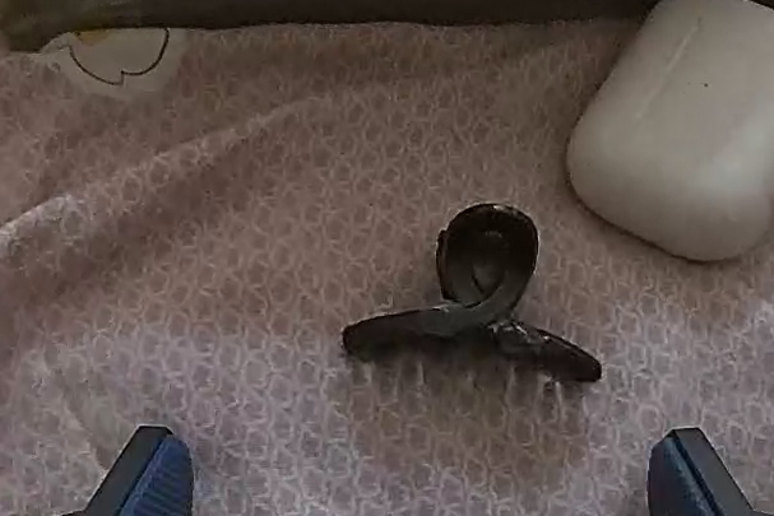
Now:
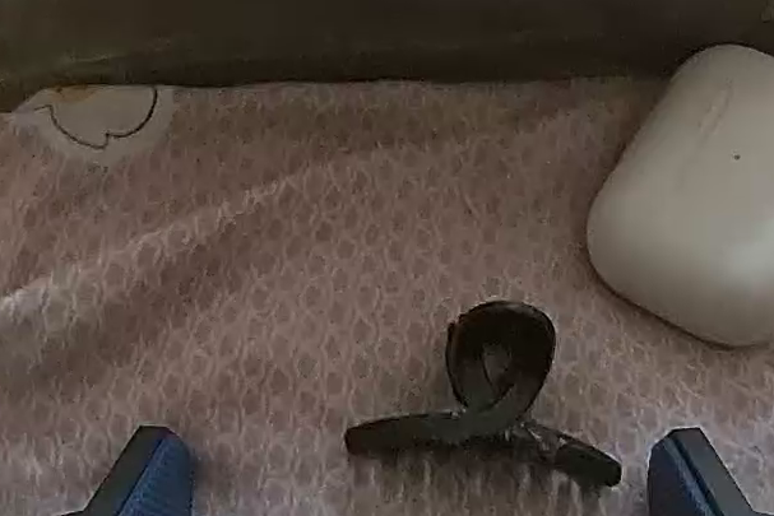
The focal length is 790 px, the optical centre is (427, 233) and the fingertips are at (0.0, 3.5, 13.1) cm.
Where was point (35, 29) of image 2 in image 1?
out of view
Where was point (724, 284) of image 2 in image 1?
[698, 203]
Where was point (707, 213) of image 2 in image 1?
[680, 138]
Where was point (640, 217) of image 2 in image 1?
[617, 143]
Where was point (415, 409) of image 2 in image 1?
[407, 309]
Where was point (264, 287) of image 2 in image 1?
[267, 206]
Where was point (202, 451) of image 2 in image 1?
[206, 354]
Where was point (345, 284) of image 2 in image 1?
[343, 203]
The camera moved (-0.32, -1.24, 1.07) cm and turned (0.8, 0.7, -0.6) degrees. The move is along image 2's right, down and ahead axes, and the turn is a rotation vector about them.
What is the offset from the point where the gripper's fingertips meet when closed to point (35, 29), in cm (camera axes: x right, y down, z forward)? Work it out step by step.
In image 1: out of view, so can't triangulate
Estimated depth ≈ 11.9 cm
Right of the camera ≈ -6.7 cm
Down from the camera ≈ -3.5 cm
From the fingertips = (right, down, depth) - fingertips = (-6.7, -3.5, 11.9) - (0.0, 3.5, 13.1) = (-6.7, -7.0, -1.2) cm
Between the fingers? no
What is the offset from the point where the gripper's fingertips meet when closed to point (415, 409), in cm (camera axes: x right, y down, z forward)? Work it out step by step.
In image 1: (407, 309)
Lens distortion: small
With the camera's turn undone = (407, 309) rotated by (-0.8, -0.7, 0.6) degrees = (396, 320)
Parallax in y = 320 - 409 = -89 px
Pixels from centre = 320 - 233 = 87 px
Depth = (focal length * move down - pixels from centre * move ahead) / parallax = (790 * (-1.24) - 87 * 1.07) / (-89) = (-979.6 - 93.09) / (-89) = -1072.69 / (-89) = 12.1 cm
Right of the camera = (x - centre x) * depth / focal length = (415 - 427) * 12.1 / 790 = -0.2 cm
Down from the camera = (y - centre y) * depth / focal length = (409 - 233) * 12.1 / 790 = 2.7 cm
From the fingertips = (right, down, depth) - fingertips = (-0.2, 2.7, 12.1) - (0.0, 3.5, 13.1) = (-0.2, -0.8, -1.0) cm
Between the fingers? maybe
